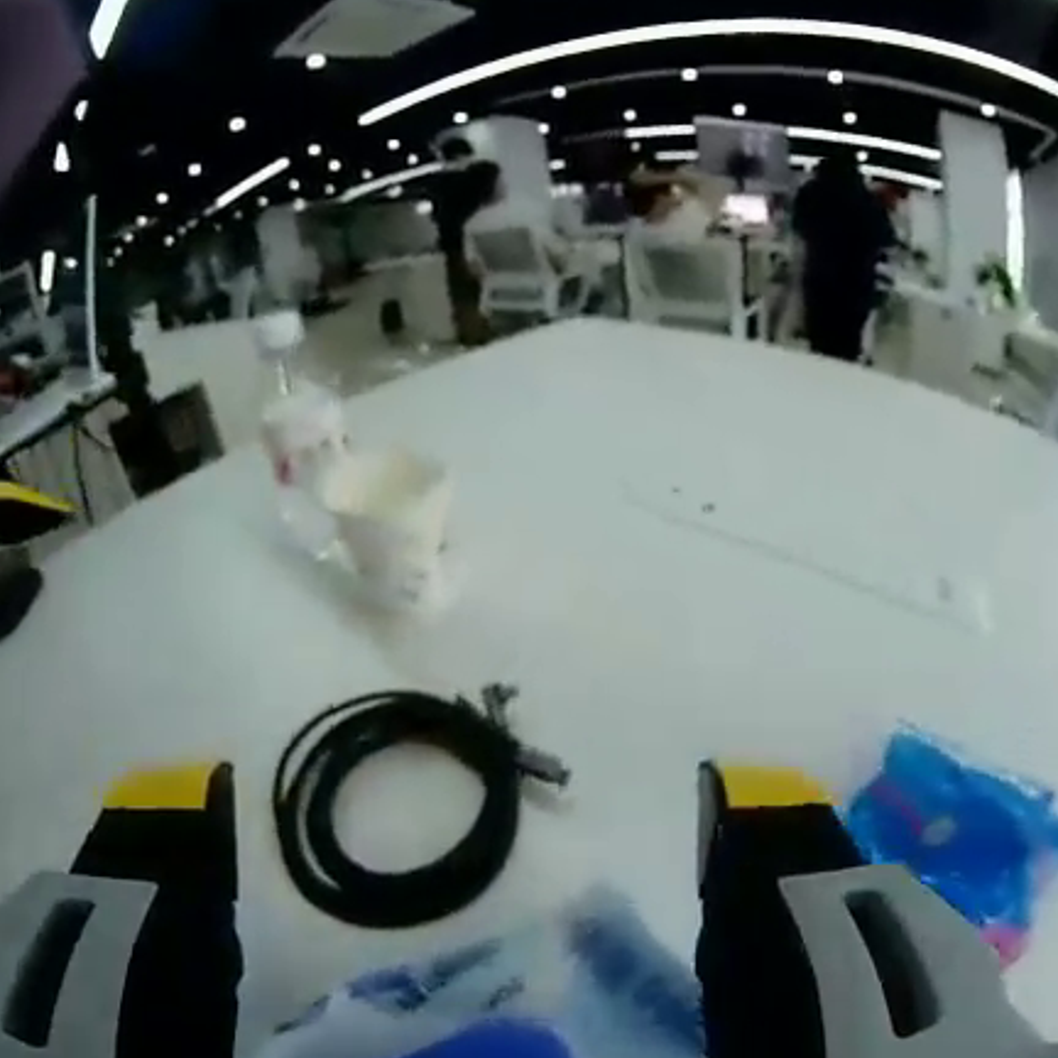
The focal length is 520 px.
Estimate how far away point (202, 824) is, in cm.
7.7
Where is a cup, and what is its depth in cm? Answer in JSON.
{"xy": [393, 527], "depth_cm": 27.0}
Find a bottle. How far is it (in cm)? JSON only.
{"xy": [300, 417], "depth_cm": 31.6}
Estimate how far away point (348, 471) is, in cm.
30.9
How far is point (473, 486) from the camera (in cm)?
43.7
